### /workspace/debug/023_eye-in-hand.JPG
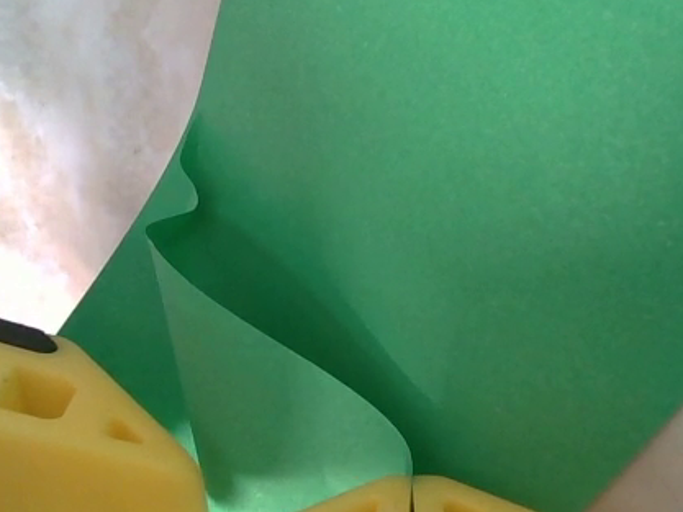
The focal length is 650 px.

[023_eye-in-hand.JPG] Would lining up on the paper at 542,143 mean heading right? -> yes
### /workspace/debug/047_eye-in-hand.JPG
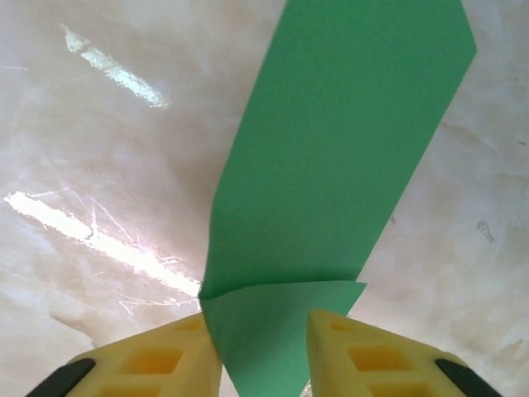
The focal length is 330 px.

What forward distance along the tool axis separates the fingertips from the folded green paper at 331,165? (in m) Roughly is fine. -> about 0.05 metres
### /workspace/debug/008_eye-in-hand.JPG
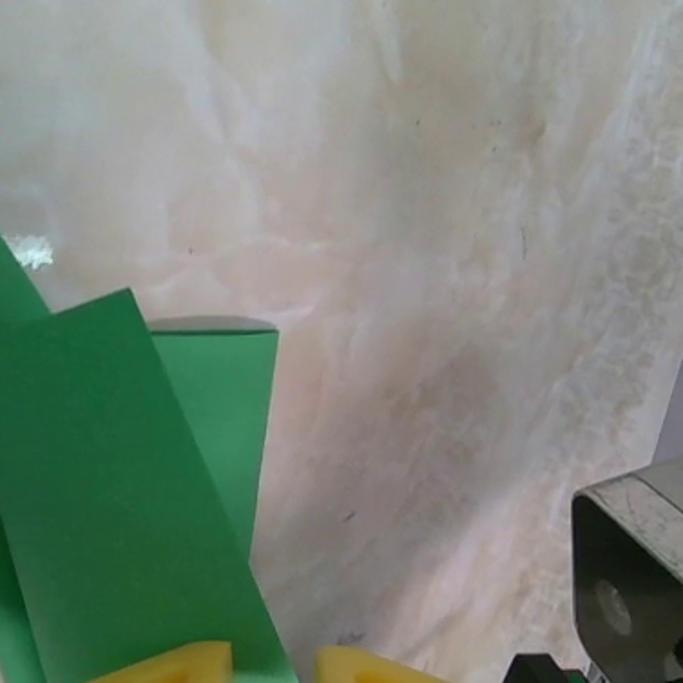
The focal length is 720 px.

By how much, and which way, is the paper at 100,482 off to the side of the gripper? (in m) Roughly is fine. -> left 0.02 metres
